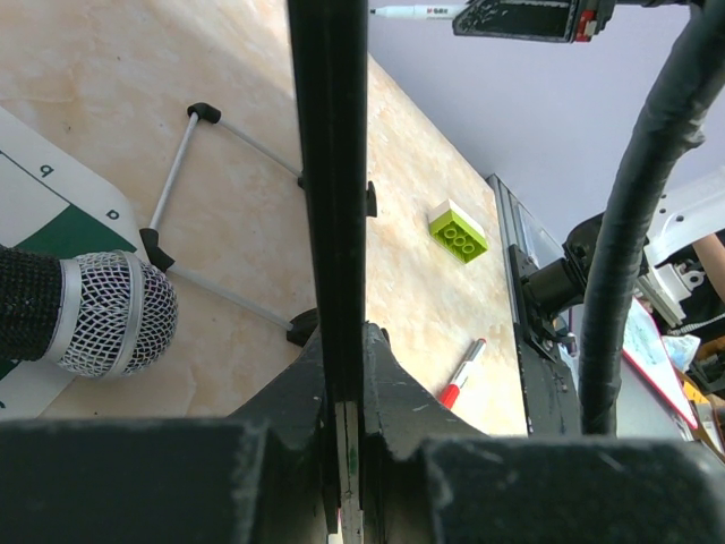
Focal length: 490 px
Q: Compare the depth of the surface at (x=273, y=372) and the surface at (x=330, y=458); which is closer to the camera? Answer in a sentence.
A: The surface at (x=330, y=458) is nearer.
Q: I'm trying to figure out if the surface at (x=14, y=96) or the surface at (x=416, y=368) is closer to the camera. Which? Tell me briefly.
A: Should be the surface at (x=14, y=96).
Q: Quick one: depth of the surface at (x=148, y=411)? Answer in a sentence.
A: The surface at (x=148, y=411) sits about 21.2 centimetres away.
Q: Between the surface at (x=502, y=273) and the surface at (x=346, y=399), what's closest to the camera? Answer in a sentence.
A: The closer one is the surface at (x=346, y=399).
